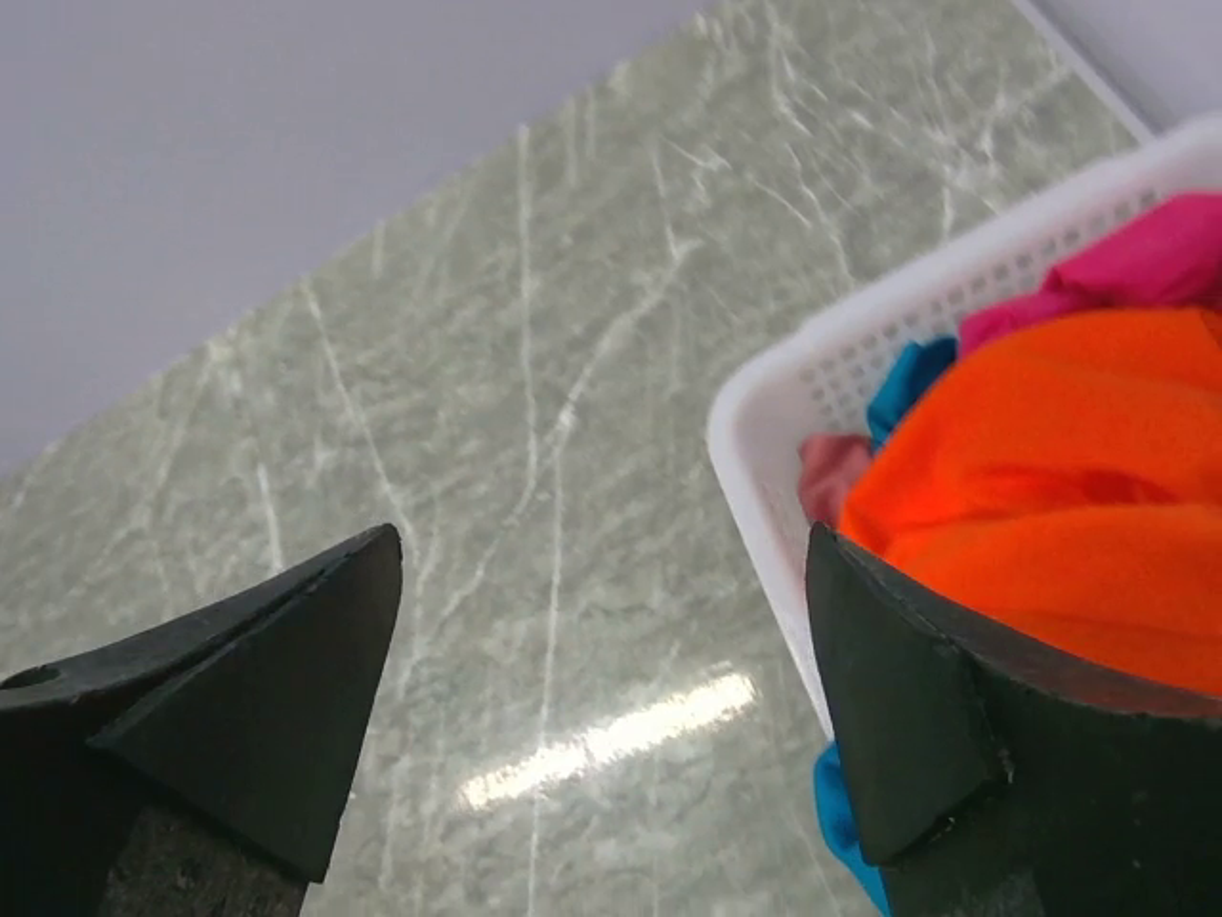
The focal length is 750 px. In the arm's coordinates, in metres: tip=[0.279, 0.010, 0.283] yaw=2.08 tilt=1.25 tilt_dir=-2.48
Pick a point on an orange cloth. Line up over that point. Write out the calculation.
Orange cloth: at (1045, 488)
Where the gripper would land: (852, 656)
Error right in the image ≈ 0.091 m
Error up in the image ≈ 0.044 m
Image right, in the arm's axes = (cos(yaw), sin(yaw)) = (cos(2.08), sin(2.08)) = (-0.487, 0.873)
Image up, in the arm's axes = (-sin(yaw), cos(yaw)) = (-0.873, -0.487)
Move = error right × image right + error up × image up = 0.091 × (-0.487, 0.873) + 0.044 × (-0.873, -0.487) = (-0.083, 0.058) m
Target = tip + move = (0.279, 0.010) + (-0.083, 0.058) = (0.196, 0.068) m
Length of the move = √((-0.083)² + 0.058²) = 0.101 m
Lined up to begin with (within 0.02 m)? 0.101 ≥ 0.02, so no
